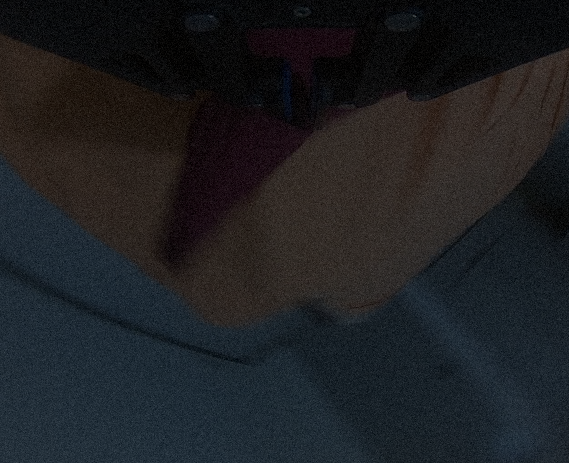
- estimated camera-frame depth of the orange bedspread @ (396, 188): 0.41 metres
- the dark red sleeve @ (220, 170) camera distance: 0.14 metres
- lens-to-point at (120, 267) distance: 1.28 metres
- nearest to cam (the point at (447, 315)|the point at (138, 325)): the point at (138, 325)
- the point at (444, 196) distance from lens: 0.92 metres
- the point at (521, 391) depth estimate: 1.82 metres
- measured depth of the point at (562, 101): 1.15 metres
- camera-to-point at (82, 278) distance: 1.20 metres
